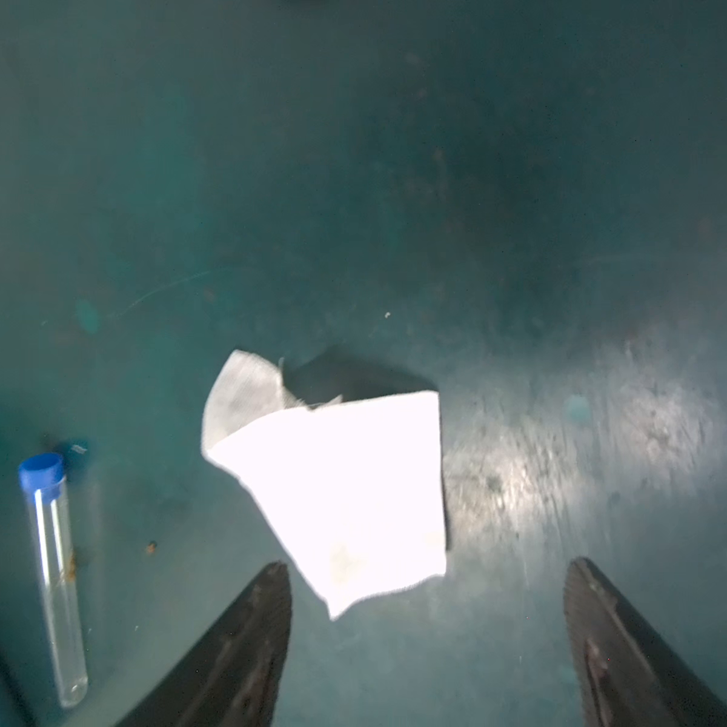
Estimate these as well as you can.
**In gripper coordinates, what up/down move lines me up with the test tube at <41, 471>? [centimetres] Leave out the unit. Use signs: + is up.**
-5.0

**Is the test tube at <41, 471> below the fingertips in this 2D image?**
no

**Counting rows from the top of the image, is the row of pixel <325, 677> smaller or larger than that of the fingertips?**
larger

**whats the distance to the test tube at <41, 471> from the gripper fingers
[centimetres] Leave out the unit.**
21.6

